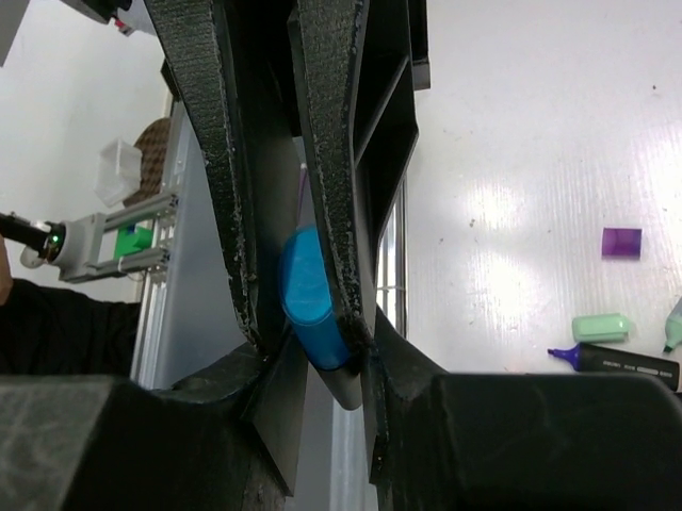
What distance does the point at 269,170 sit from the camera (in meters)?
0.101

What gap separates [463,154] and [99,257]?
2.863 ft

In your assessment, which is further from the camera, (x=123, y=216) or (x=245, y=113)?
(x=123, y=216)

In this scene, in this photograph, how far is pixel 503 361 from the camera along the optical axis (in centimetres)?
42.7

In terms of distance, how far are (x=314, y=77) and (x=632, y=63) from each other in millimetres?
485

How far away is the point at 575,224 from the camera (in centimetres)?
41.9

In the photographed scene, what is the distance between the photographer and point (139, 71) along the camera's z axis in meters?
2.388

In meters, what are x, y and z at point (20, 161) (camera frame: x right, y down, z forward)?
(-1.456, -0.408, 1.832)

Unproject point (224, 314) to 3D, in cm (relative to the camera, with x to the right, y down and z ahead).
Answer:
(-20.8, 10.2, 69.6)

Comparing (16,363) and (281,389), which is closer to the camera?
(281,389)

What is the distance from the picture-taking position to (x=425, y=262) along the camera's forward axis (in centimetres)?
50.6

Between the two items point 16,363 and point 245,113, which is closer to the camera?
point 245,113

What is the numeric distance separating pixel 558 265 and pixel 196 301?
592mm

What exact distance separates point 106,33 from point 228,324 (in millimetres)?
2415

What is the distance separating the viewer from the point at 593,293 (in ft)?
1.299

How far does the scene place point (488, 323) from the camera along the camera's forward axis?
1.461 ft

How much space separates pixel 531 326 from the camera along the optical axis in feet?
1.376

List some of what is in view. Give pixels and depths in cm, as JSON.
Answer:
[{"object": "blue pen", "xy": [307, 293], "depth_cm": 9.1}]
